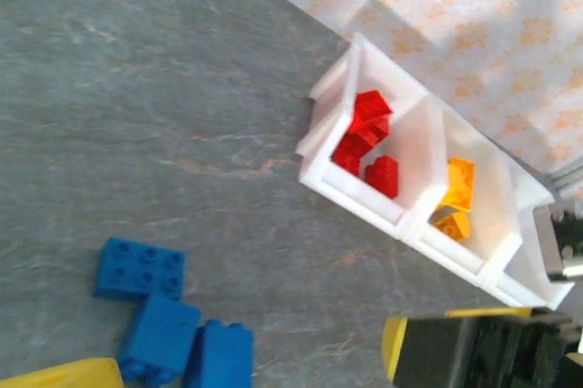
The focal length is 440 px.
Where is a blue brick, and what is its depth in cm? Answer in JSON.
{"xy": [159, 336], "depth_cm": 24.3}
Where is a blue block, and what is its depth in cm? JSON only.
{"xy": [137, 270], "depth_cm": 26.4}
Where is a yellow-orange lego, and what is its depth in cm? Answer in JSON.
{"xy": [461, 169], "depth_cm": 51.9}
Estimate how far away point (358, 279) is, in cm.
40.7
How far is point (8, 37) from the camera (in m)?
0.30
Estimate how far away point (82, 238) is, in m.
0.27
